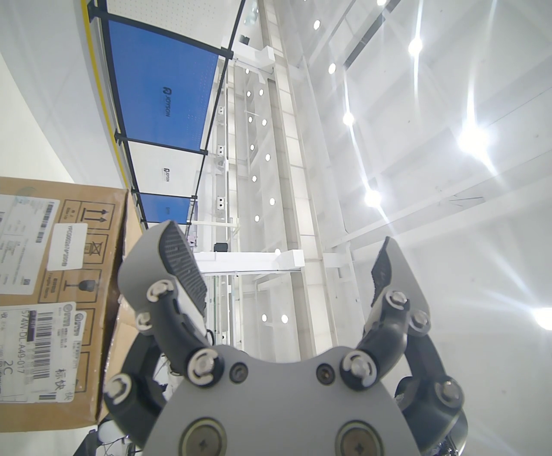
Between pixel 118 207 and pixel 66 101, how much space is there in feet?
6.489

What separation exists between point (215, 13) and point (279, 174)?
580.7cm

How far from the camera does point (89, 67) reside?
5.182ft

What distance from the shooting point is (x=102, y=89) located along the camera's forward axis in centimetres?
190.4

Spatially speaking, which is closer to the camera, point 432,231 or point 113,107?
point 113,107

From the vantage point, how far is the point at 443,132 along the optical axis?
3.719 metres

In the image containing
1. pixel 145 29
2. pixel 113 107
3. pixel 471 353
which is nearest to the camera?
pixel 145 29

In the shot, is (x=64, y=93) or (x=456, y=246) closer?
(x=64, y=93)

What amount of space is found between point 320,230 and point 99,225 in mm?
6533

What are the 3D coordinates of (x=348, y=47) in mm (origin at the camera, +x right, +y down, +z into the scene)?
(1758, -4833, 5252)

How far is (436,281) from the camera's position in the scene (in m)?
3.810

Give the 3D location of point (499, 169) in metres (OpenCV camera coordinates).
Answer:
(3.521, -0.944, 3.070)

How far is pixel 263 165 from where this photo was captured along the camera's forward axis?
7776 millimetres

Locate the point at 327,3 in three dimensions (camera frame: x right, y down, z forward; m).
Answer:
(1.276, -6.368, 5.376)

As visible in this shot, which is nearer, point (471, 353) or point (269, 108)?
point (471, 353)

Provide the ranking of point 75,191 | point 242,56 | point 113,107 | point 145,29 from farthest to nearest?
point 242,56 > point 113,107 > point 145,29 > point 75,191

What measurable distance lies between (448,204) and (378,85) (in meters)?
3.262

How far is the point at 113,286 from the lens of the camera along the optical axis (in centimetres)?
20.6

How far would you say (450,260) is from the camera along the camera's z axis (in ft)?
11.882

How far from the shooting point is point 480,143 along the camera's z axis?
3258mm

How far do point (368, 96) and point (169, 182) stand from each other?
197.88 inches

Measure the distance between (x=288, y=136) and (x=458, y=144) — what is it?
15.604ft

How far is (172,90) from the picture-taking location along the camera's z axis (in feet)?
6.868
